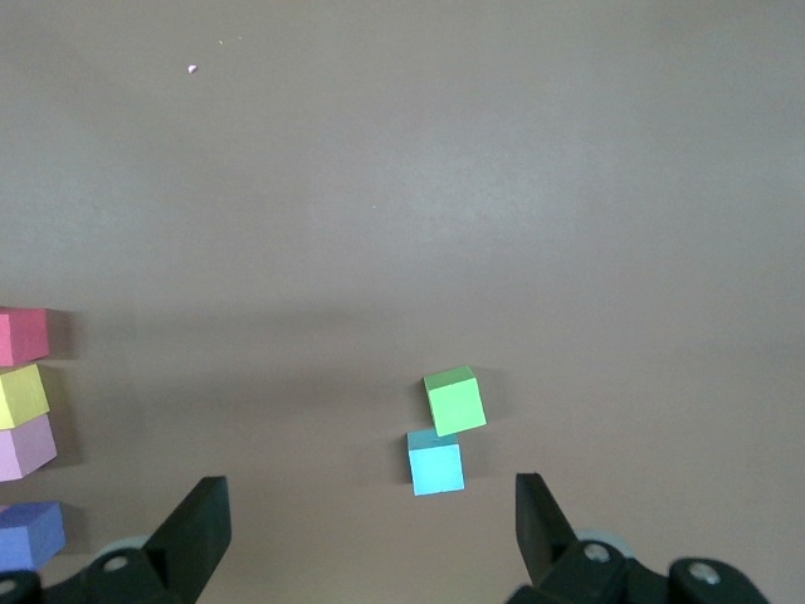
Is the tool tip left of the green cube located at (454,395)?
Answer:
yes
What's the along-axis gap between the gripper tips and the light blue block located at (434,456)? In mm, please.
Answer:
404 mm
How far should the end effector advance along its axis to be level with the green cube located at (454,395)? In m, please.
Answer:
0.399 m
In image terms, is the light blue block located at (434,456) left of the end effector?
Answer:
no
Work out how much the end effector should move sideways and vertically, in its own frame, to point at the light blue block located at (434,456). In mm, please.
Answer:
right 49 mm and down 171 mm
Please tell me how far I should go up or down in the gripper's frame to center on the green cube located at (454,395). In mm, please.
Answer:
down 95 mm
